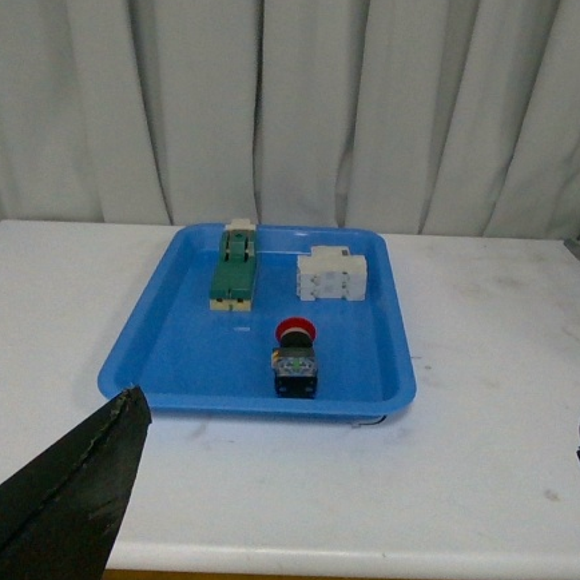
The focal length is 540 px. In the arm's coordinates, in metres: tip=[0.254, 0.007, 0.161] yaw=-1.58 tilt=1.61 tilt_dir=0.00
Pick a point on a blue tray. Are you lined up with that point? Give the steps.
Blue tray: at (198, 360)
Where the gripper would land if lowered straight down: below the image
Gap right in the image: about -0.104 m
Gap up in the image: about 0.331 m
Image right, in the arm's axes = (cos(yaw), sin(yaw)) = (cos(-1.58), sin(-1.58)) = (-0.009, -1.000)
Image up, in the arm's axes = (-sin(yaw), cos(yaw)) = (1.000, -0.009)
Move = gap right * image right + gap up * image up = -0.104 * (-0.009, -1.000) + 0.331 * (1.000, -0.009) = (0.332, 0.101) m
New position = tip + move = (0.254, 0.007) + (0.332, 0.101) = (0.586, 0.108) m
Distance to move = sqrt(0.332^2 + 0.101^2) = 0.347 m
Lined up (within 0.02 m)? 0.347 >= 0.02, so no
